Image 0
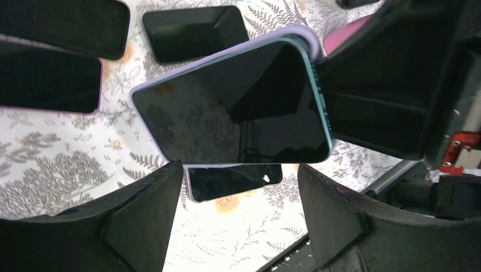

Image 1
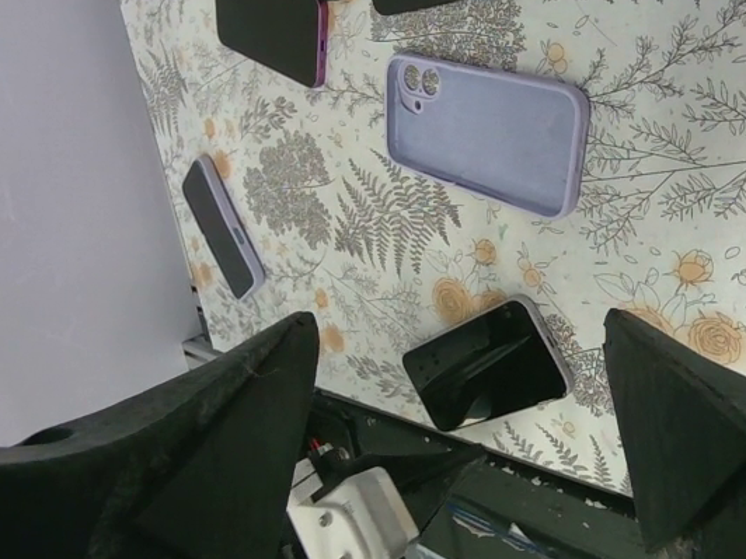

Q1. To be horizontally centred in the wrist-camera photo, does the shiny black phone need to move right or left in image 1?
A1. Left

